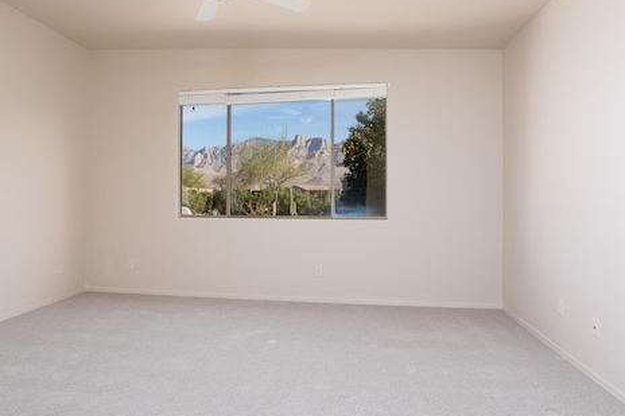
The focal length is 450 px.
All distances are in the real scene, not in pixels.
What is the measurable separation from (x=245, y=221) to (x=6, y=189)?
2280mm

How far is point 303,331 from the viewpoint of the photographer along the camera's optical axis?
366 cm

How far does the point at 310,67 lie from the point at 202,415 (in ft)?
12.1

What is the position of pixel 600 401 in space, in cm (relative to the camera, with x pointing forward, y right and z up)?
(255, 155, -105)

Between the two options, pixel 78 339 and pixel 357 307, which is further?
pixel 357 307

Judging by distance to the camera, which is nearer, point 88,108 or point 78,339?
point 78,339

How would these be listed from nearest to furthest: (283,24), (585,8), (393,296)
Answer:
(585,8), (283,24), (393,296)

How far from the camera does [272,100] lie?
15.9ft

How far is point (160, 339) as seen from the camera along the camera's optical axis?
10.9ft

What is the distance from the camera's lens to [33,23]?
3982 millimetres

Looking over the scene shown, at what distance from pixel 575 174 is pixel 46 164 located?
4.57m

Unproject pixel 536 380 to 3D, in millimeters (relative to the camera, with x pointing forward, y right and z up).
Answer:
(2799, 1341, -1039)

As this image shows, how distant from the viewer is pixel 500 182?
4697mm

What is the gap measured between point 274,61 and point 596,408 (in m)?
4.01

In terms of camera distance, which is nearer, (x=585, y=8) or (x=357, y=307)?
(x=585, y=8)

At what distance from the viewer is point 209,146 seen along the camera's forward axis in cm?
506

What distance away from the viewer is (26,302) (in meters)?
4.00

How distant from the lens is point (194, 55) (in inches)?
191

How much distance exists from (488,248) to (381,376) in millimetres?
2451

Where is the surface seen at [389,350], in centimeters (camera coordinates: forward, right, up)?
(325, 55, -102)

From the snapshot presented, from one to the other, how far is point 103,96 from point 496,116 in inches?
169

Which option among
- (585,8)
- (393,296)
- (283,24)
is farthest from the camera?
(393,296)

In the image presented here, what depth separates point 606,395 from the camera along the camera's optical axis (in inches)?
104
